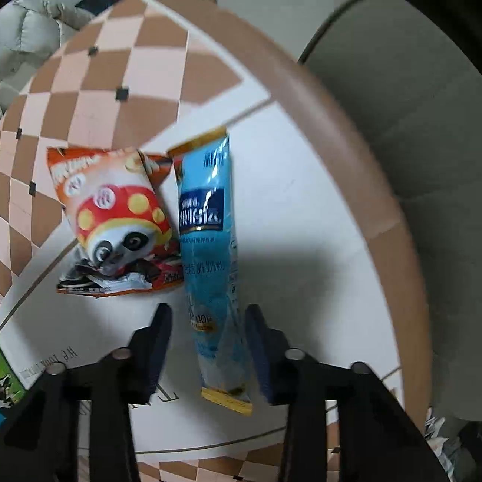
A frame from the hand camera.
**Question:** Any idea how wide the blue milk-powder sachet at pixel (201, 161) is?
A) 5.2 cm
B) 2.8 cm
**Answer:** B

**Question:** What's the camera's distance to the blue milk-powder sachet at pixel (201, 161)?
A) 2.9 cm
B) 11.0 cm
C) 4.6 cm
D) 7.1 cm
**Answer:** B

